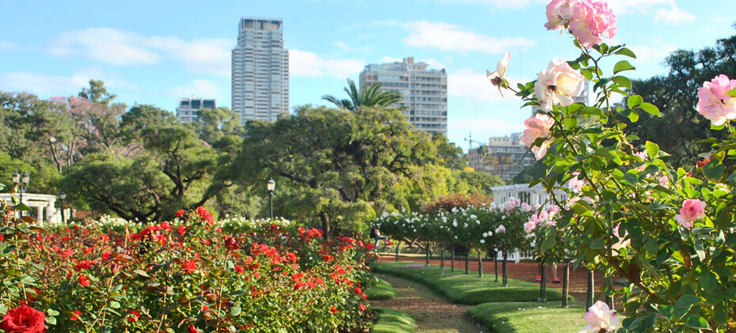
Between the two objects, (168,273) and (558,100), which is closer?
(558,100)

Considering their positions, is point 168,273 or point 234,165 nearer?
point 168,273

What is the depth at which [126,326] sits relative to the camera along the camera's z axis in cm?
321

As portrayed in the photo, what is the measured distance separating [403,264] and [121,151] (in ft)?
96.4

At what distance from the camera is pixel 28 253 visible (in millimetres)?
4363

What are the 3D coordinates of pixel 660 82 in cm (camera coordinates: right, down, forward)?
(725, -208, 1496)

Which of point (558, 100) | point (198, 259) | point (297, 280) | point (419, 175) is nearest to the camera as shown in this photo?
point (558, 100)

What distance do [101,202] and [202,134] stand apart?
33.4m

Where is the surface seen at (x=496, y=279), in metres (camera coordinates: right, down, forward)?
(2.47, 2.17, 11.67)

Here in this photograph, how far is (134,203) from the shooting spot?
2197cm

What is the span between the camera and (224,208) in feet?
98.7

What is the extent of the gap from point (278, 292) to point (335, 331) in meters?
1.60

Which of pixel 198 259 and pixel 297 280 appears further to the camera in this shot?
pixel 297 280

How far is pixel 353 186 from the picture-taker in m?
18.1

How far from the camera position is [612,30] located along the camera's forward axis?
1.66 m

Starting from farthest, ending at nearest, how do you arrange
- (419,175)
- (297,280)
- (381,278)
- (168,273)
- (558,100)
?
(419,175)
(381,278)
(297,280)
(168,273)
(558,100)

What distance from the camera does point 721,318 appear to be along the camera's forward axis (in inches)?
54.9

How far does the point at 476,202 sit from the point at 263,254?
15.1 metres

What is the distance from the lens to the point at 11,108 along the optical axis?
35.8 m

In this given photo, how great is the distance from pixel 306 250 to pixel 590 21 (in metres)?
7.74

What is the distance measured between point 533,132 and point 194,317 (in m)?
2.65

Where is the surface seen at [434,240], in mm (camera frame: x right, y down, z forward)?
(1538, 1709, 14004)

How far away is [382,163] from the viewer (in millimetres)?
18216
